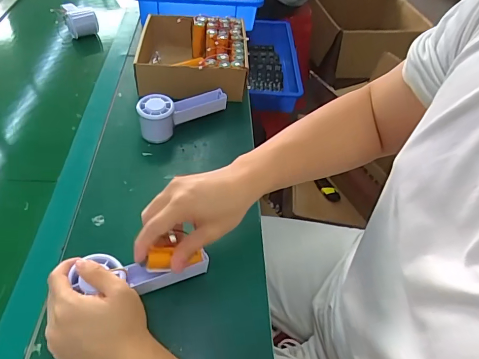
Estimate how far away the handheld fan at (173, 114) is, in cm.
59.2
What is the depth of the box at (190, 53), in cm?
69.9
